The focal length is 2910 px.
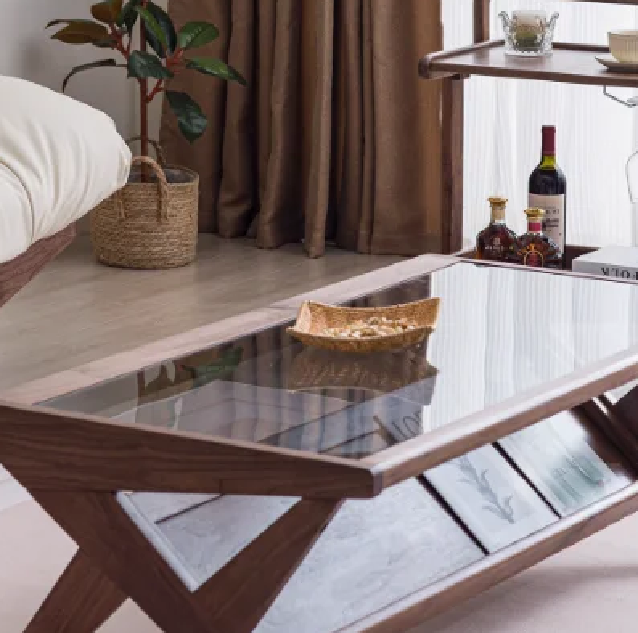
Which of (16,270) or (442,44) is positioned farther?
(442,44)

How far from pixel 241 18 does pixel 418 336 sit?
404 cm

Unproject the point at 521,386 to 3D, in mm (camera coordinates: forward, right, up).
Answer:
(3558, 248, -85)

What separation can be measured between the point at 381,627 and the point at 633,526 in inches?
48.7

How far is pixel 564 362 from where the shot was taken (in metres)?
3.73

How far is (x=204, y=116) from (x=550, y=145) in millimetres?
2238

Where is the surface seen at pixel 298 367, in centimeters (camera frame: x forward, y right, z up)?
(366, -3, -6)

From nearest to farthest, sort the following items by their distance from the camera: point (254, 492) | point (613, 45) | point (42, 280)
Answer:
point (254, 492) → point (613, 45) → point (42, 280)

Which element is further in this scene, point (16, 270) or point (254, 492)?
point (16, 270)

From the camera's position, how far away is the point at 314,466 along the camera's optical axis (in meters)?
3.03

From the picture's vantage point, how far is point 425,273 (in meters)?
4.48

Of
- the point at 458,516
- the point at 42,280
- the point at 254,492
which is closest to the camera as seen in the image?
the point at 254,492

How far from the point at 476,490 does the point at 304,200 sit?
4.07 m

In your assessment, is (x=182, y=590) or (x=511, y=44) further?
(x=511, y=44)

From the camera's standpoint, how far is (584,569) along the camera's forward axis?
4344mm

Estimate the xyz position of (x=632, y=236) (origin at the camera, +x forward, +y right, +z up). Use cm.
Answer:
(718, 77, 20)

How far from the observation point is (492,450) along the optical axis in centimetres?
413

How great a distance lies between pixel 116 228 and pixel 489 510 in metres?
3.52

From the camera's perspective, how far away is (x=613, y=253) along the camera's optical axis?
5.86 meters

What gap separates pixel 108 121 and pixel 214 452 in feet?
9.49

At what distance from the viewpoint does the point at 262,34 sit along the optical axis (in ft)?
25.6

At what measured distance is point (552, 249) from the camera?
18.3 feet

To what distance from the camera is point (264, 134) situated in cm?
797
